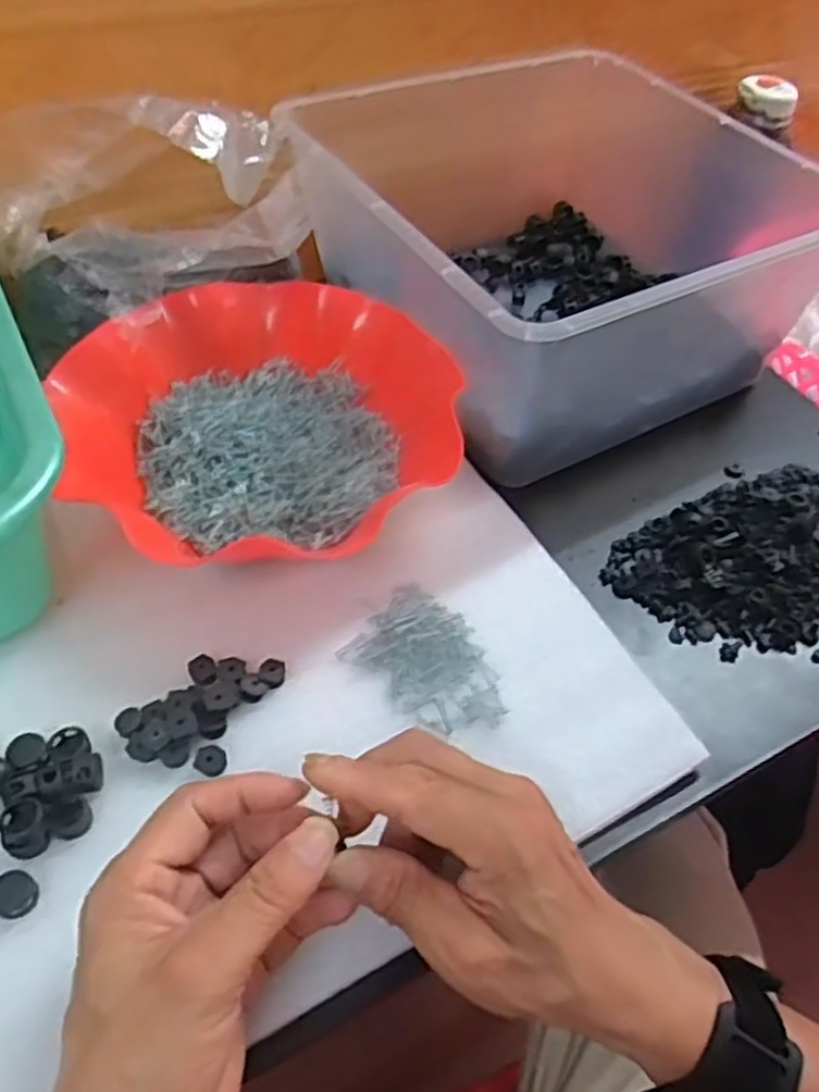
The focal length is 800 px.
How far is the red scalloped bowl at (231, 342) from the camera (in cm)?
47.2
